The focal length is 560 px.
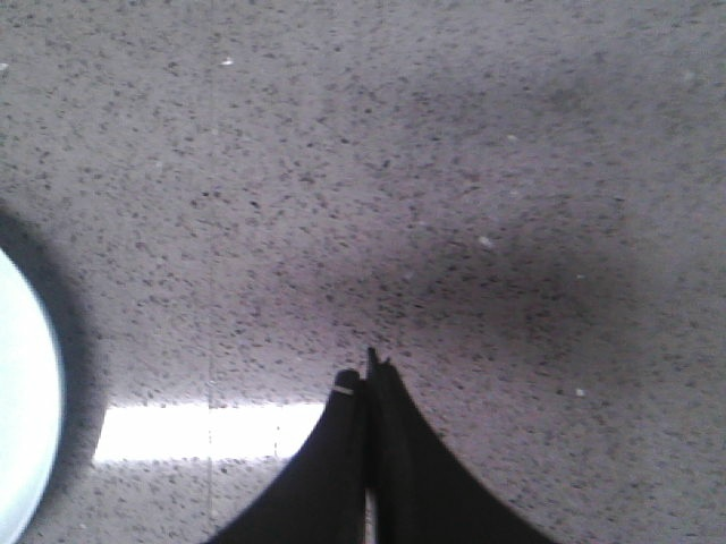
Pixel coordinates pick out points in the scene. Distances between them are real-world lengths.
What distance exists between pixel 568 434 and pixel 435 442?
0.189m

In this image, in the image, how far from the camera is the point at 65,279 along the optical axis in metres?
0.250

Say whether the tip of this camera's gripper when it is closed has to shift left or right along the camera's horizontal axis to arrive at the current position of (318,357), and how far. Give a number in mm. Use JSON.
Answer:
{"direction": "left", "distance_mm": 21}

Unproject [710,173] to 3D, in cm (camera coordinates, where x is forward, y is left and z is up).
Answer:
(25.6, -15.9, 3.9)

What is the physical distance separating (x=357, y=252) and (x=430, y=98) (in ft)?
0.257

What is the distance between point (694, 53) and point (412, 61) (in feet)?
0.427

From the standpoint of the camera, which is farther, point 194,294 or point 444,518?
point 194,294

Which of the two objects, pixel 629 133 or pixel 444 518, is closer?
pixel 444 518

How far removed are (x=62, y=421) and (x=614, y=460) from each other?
9.52 inches

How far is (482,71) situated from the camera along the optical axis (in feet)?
0.845

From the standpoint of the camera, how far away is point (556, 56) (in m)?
0.258

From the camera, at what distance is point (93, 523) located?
24.3 cm

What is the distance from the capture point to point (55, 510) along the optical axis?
244 mm

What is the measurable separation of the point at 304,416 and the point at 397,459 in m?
0.175

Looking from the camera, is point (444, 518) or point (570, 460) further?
point (570, 460)

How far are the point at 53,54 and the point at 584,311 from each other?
266 millimetres

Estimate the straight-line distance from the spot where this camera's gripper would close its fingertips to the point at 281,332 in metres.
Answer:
0.138

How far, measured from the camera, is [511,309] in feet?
0.823

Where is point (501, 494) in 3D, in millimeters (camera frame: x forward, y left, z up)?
(246, -62, -103)

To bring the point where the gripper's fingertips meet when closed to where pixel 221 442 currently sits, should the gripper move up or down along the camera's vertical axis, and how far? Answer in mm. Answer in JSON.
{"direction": "down", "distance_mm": 48}

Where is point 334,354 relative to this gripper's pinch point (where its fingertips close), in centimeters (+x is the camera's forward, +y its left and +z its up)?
(13.2, 1.4, -1.1)

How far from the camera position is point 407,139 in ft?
0.837

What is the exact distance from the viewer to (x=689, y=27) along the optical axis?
0.852ft

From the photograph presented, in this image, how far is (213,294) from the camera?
0.819 feet

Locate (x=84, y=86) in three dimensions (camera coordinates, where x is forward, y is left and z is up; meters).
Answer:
(0.255, 0.124, 0.078)
